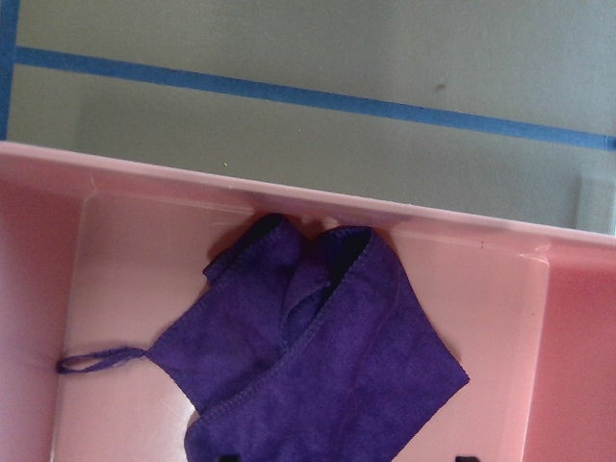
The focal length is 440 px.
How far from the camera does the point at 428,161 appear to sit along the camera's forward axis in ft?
0.948

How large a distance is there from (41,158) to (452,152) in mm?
232

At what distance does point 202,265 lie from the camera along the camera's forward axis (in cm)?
26.5

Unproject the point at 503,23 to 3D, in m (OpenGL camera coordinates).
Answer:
(0.129, 0.136, -0.294)

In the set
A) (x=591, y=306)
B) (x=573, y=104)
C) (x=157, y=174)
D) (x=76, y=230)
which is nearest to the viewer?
(x=157, y=174)

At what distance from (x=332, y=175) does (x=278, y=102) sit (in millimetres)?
56

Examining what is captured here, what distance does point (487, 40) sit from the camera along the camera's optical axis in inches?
11.51

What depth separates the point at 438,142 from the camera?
0.289 meters

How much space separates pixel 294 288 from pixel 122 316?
0.103m

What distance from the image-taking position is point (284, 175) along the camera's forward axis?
10.82 inches

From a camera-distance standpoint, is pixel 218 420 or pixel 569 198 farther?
pixel 569 198

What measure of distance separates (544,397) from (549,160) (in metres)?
0.158

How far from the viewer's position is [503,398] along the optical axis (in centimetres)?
29.7

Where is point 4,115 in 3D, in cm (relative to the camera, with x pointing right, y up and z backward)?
(-17.1, 6.4, -24.9)

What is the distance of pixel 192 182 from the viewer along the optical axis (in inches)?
6.71

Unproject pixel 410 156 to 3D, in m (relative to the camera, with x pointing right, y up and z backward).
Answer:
(0.065, 0.047, -0.287)

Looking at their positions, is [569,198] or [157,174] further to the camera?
[569,198]

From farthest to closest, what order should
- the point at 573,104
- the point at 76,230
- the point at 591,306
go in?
1. the point at 573,104
2. the point at 591,306
3. the point at 76,230

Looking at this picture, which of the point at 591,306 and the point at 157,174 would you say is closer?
the point at 157,174

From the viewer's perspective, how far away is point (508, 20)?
29.4 cm

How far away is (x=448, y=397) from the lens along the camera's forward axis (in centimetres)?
28.1

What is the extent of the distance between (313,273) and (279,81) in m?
0.120

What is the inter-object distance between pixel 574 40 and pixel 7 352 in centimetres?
37.8
